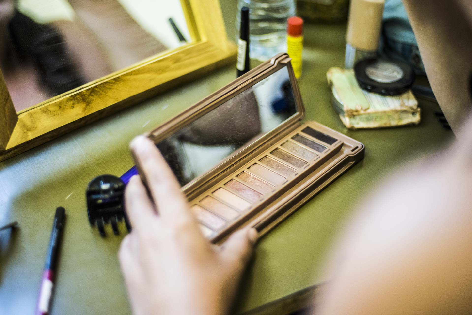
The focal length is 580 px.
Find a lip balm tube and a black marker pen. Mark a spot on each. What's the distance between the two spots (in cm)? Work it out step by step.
Lip balm tube: pixel (295, 43), depth ≈ 56.8 cm
Black marker pen: pixel (243, 43), depth ≈ 54.2 cm
Difference in the image plane ≈ 5.1 cm
Depth difference = 56.8 - 54.2 = 2.6 cm
Total distance = sqrt(difference in the image plane^2 + depth difference^2) = sqrt(5.1^2 + 2.6^2) = 5.7 cm
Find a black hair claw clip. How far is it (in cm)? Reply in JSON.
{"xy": [106, 203], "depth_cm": 43.9}
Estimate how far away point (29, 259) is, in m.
0.43
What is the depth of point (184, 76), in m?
0.58
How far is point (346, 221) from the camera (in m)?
0.45
